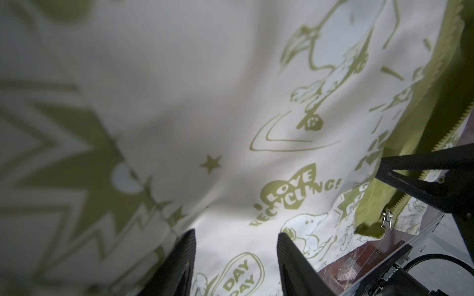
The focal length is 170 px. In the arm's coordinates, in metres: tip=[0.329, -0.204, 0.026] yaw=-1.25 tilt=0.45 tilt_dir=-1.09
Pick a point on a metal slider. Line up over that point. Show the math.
Metal slider: pixel (386, 219)
Where the gripper would land: (229, 233)
Offset right in the image ≈ 0.241 m
Offset up in the image ≈ -0.094 m, after correcting for the viewing angle (in raw pixels, the point is above the landing spot)
Image right, in the arm's axes = (cos(yaw), sin(yaw)) = (cos(-1.25), sin(-1.25)) = (0.315, -0.949)
Image up, in the arm's axes = (-sin(yaw), cos(yaw)) = (0.949, 0.315)
Move = offset right × image right + offset up × image up = 0.241 × (0.315, -0.949) + (-0.094) × (0.949, 0.315) = (-0.013, -0.258) m
New position = tip + move = (0.329, -0.204) + (-0.013, -0.258) = (0.316, -0.462) m
Distance to move = √((-0.013)² + (-0.258)²) = 0.258 m
Lined up before the move (within 0.02 m)? 0.258 ≥ 0.02, so no
